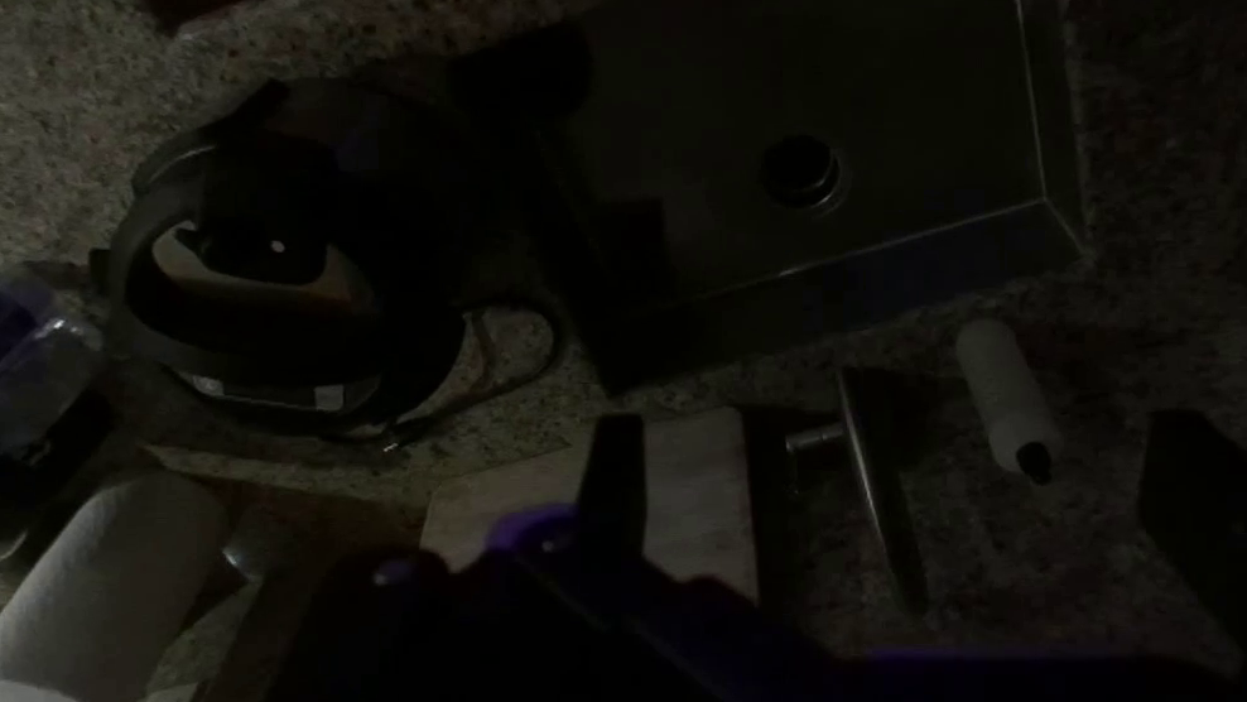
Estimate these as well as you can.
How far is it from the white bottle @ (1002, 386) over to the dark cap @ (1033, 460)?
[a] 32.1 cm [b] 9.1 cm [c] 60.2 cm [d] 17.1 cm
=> b
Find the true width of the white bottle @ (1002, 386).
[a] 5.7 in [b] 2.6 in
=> b
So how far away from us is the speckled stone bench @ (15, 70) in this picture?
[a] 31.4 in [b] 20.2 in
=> a
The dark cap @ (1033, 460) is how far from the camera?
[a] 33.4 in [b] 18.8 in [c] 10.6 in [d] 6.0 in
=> a
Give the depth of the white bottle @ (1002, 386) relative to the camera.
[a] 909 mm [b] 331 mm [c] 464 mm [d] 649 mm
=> a
